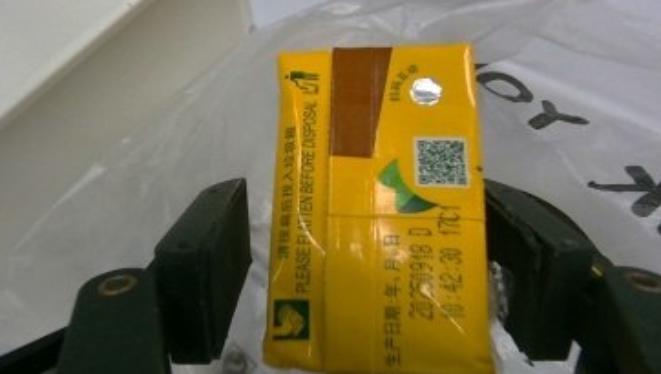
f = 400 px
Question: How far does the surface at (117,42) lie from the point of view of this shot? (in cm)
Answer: 12.8 cm.

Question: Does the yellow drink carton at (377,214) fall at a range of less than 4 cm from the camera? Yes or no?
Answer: No.

